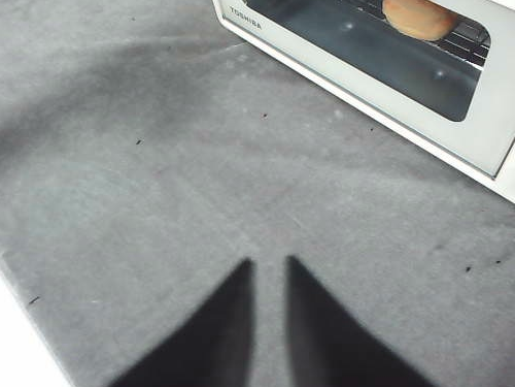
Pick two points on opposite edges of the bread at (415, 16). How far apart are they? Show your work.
Real size ≈ 4.9 cm
Edge pixels: (382, 1), (448, 32)
Apparent size = √((448 − 382)² + (32 − 1)²) = 73 px
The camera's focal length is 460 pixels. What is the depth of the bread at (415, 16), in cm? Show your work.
Distance = focal length × real size / apparent size = 460 × 4.9 / 73 = 30.9 cm
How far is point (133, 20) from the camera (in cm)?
53.7
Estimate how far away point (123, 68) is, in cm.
49.7
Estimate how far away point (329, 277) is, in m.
0.347
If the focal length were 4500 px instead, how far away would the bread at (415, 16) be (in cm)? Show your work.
Distance = focal length × real size / apparent size = 4500 × 4.9 / 73 = 302.1 cm
